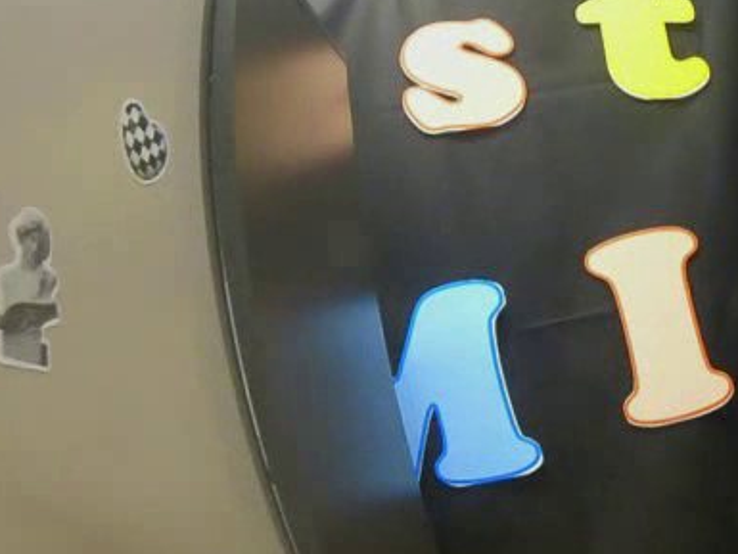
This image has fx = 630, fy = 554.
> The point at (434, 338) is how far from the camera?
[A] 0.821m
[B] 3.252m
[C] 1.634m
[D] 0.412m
A
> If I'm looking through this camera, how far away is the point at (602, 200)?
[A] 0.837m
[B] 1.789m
A
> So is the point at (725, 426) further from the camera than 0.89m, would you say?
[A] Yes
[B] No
B
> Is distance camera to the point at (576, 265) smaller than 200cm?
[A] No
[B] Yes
B
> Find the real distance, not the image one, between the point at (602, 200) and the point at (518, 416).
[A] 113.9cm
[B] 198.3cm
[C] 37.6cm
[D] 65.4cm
C
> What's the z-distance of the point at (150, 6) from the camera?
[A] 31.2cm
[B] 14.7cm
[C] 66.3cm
A
